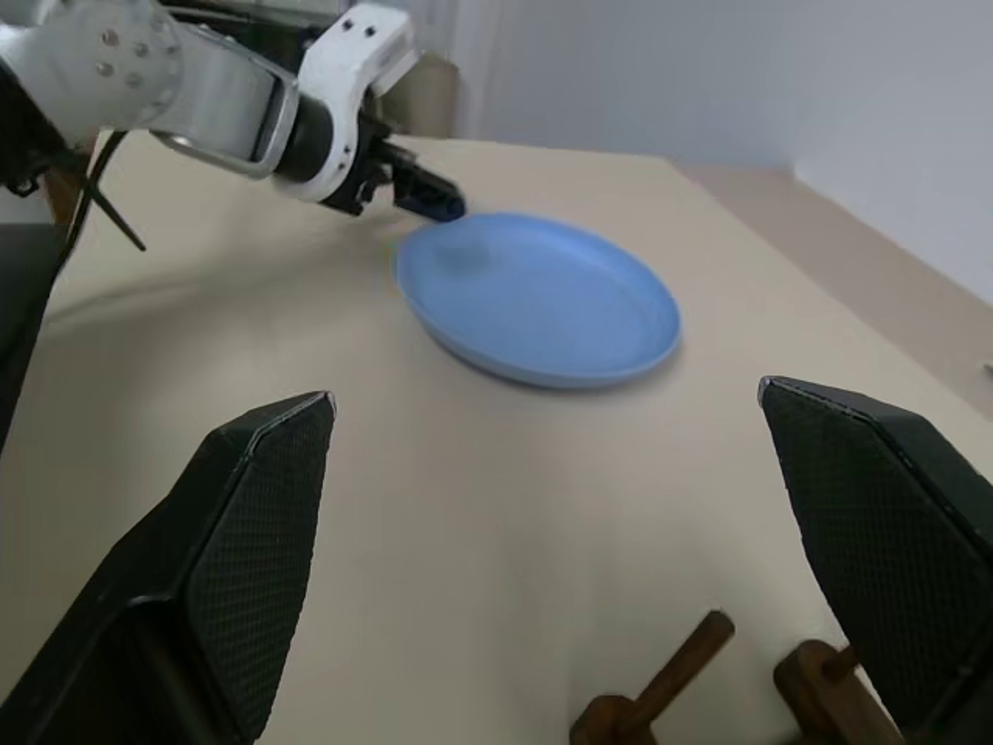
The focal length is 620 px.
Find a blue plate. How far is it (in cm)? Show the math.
Position in the image: (532, 298)
Opposite edges: (394, 266), (677, 337)
Span in pixels = sqrt((677 - 394)^2 + (337 - 266)^2) = 292 px
True span: about 19.2 cm
Depth = focal length * true span / span in pixels = 620 * 19.2 / 292 = 40.8 cm
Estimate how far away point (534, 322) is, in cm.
40.9
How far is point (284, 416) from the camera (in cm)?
8.2
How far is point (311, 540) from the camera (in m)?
0.089
